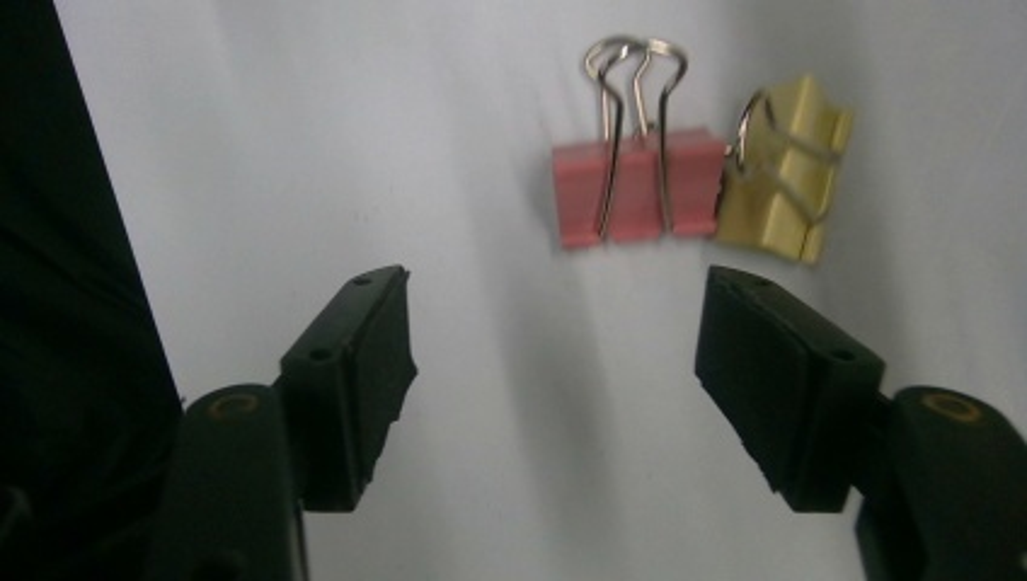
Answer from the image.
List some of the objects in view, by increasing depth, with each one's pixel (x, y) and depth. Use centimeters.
- yellow binder clip: [781, 177], 12.4 cm
- pink binder clip: [660, 180], 12.8 cm

